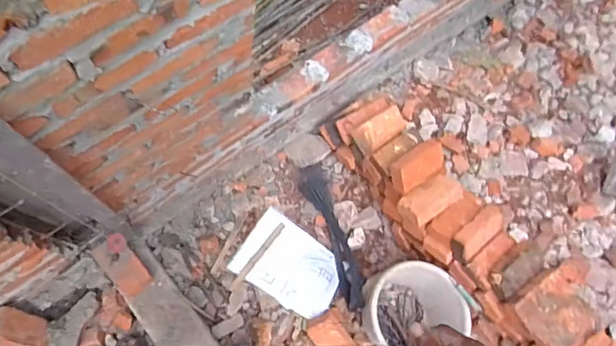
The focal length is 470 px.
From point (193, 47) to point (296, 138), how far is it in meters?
0.754

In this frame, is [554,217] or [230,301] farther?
[554,217]

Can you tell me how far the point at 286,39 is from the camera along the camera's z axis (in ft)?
6.820

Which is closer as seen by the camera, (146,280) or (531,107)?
(146,280)

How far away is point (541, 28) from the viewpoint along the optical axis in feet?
5.605

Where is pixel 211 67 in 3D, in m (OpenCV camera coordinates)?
(-0.168, -0.184, 0.808)

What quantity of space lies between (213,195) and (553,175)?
108.8 centimetres

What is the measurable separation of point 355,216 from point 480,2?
0.917 metres

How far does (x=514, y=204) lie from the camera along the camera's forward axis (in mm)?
1498

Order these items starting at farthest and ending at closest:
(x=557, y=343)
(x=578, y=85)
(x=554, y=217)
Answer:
(x=578, y=85) > (x=554, y=217) > (x=557, y=343)

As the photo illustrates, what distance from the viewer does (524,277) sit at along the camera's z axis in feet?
3.758

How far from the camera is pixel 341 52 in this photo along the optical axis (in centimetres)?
134.6

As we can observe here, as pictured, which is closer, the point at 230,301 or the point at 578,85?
the point at 230,301

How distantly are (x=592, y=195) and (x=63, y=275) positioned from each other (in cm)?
161.1

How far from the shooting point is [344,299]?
1363mm

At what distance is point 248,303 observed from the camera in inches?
52.02

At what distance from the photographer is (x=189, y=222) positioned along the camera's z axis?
1.344 metres

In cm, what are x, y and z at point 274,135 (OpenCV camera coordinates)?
(-10.1, -11.6, 142.0)

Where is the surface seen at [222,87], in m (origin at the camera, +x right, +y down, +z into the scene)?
(-0.167, -0.167, 0.909)

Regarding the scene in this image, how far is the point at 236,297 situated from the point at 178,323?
16.8 cm

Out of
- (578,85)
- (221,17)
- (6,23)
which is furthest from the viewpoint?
(578,85)

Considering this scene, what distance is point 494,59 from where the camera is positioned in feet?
5.452

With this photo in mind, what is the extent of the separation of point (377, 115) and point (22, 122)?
89.6 cm
